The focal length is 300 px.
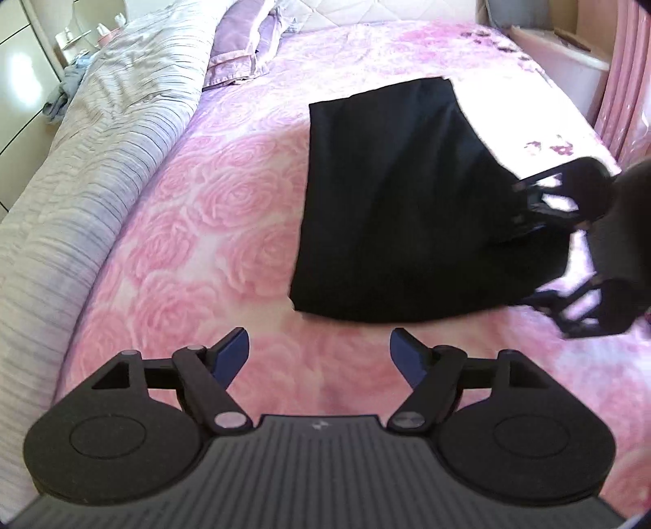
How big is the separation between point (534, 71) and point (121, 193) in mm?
911

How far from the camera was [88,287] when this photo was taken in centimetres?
35.1

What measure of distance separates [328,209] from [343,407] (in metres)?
0.21

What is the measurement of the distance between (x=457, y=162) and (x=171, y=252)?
15.01 inches

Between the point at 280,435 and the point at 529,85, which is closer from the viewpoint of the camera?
the point at 280,435

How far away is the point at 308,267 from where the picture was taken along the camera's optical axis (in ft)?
0.98

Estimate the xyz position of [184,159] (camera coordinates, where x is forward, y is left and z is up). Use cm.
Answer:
(51.2, 27.3, 20.9)

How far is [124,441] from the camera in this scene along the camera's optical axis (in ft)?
0.16

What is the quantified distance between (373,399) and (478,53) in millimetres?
818

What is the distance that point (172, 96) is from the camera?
0.50 meters

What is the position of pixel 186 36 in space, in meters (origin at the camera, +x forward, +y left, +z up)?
(0.471, 0.308, 0.513)

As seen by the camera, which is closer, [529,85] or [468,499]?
[468,499]

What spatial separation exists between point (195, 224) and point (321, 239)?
196 mm

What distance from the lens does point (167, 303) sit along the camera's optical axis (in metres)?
0.33

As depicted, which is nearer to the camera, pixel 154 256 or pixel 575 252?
pixel 575 252

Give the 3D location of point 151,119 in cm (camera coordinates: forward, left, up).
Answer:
(45.8, 33.4, 28.3)

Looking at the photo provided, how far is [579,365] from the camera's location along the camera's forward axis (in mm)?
187

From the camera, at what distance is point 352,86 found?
53.3cm

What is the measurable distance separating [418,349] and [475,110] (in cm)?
47.9

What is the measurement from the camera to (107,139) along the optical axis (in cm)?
43.6

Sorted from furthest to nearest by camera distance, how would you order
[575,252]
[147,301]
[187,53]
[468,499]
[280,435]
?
[187,53] > [147,301] > [575,252] > [280,435] > [468,499]

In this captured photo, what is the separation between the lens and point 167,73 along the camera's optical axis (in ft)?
1.59

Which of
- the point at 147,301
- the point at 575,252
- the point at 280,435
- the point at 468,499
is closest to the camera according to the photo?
the point at 468,499
